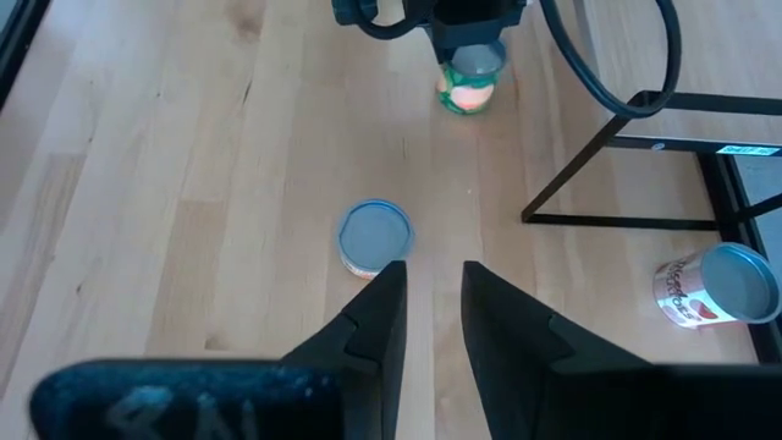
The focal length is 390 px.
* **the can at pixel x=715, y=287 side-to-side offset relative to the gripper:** 25 cm to the right
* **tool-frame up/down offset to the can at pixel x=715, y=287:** 11 cm down
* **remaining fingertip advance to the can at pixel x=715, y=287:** 17 cm
